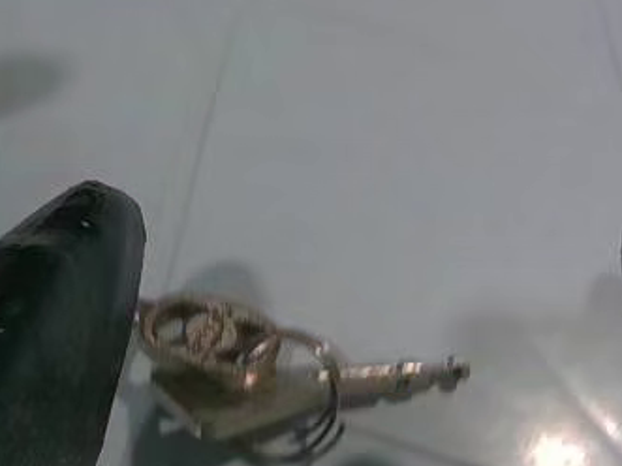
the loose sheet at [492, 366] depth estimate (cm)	Loose sheet not visible.
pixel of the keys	[241, 372]
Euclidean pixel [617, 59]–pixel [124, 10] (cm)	14
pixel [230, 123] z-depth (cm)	17
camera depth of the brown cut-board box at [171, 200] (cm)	Not found.
